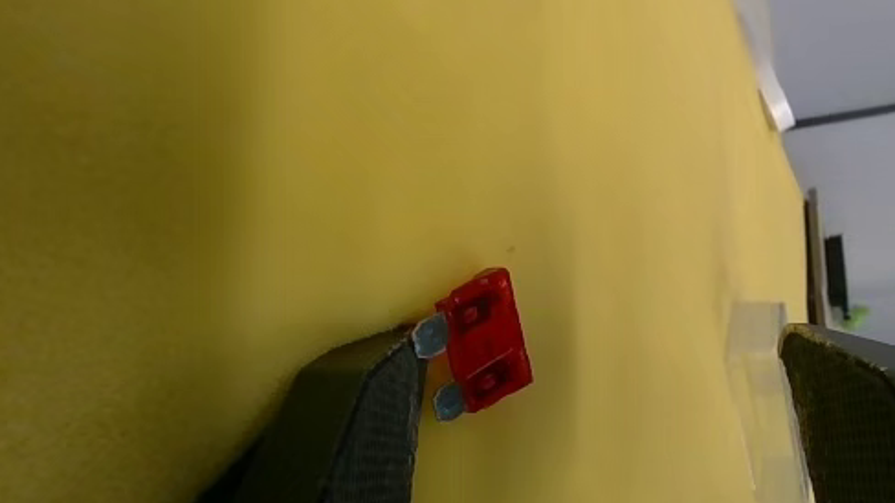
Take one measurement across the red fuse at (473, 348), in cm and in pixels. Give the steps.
True size: about 1.9 cm
Edges: (454, 288), (492, 404)
Size in the image = sqrt((492 - 454)^2 + (404 - 288)^2) = 122 px
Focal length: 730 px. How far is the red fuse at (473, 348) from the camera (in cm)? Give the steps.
Depth = focal length * true size / size in the image = 730 * 1.9 / 122 = 11.4 cm
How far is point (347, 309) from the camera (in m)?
0.092
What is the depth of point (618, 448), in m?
0.173
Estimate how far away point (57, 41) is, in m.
0.063
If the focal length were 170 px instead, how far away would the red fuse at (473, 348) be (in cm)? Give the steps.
Depth = focal length * true size / size in the image = 170 * 1.9 / 122 = 2.6 cm
